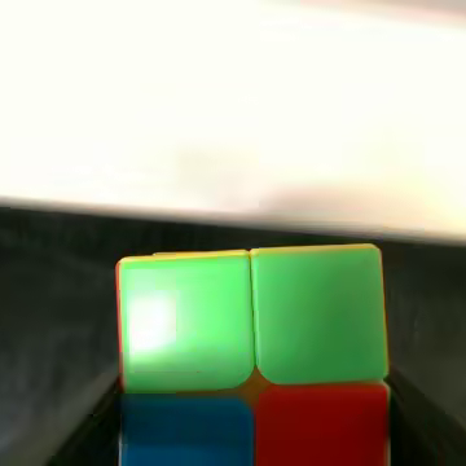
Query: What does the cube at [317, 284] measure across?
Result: 2.5 cm.
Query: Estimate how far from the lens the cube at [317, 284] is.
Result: 8.1 cm.
